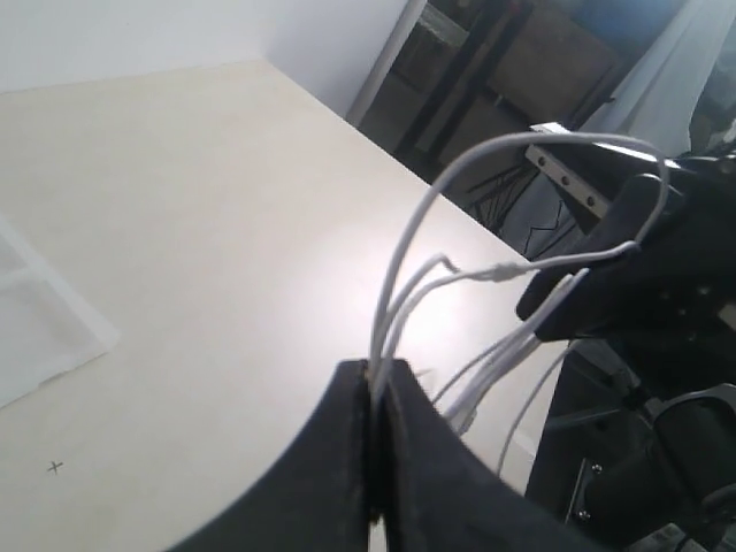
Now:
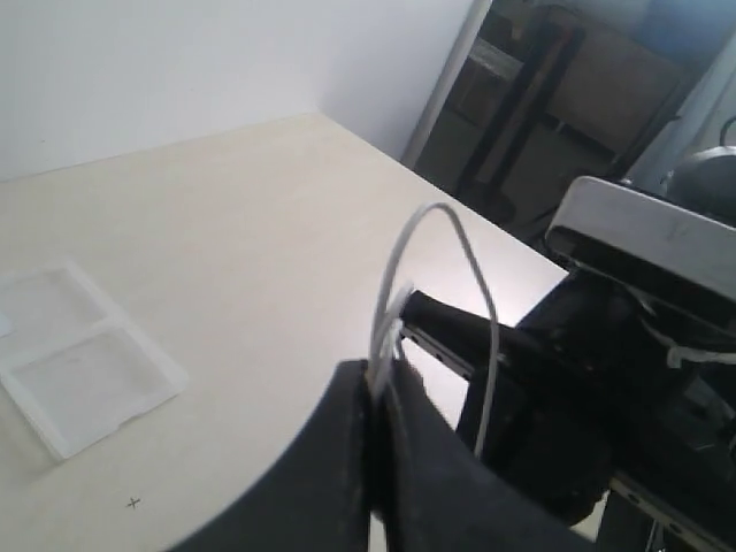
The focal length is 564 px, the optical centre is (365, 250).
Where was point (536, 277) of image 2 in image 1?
[471, 250]
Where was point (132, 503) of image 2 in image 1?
[54, 467]
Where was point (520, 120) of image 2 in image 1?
[463, 90]
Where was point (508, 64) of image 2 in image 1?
[454, 32]
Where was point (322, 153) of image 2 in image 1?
[267, 106]
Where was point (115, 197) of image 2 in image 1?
[36, 134]
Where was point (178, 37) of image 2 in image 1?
out of view
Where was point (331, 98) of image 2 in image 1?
[278, 48]
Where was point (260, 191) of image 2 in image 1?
[200, 141]
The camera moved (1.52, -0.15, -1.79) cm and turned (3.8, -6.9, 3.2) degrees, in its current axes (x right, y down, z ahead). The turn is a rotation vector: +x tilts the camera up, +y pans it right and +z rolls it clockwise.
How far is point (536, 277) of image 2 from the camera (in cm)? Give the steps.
Same point in image 1: (471, 250)
Lens distortion: small
Corrected for the turn = (471, 250) rotated by (-3.8, 6.9, -3.2) degrees = (544, 280)
Disparity in x = 544 − 536 = 8 px, too small to triangulate
Depth ≈ 88.1 cm
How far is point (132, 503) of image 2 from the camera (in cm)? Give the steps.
Same point in image 1: (54, 467)
Lens distortion: small
Corrected for the turn = (54, 467) rotated by (-3.8, 6.9, -3.2) degrees = (143, 512)
Disparity in x = 143 − 132 = 11 px
Pixels from centre = 143 − 365 = -222 px
Depth = (focal length × move right − pixels from centre × move ahead) / disparity = (564 × 1.52 − (-222) × (-1.79)) / 11 = (857.28 − 397.38) / 11 = 459.9 / 11 = 41.8 cm
